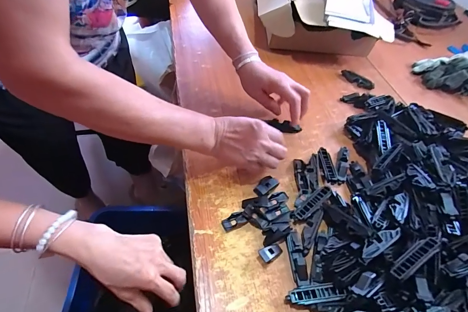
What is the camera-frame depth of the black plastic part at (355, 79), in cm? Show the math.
Opposite edges: (340, 71), (374, 88)
Actual span parallel to the image plane: about 8.8 cm
Span in pixels = sqrt((374 - 340)^2 + (88 - 71)^2) = 38 px
Focal length: about 280 px
Distance from the camera = focal length * actual span / span in pixels = 280 * 8.8 / 38 = 64.8 cm
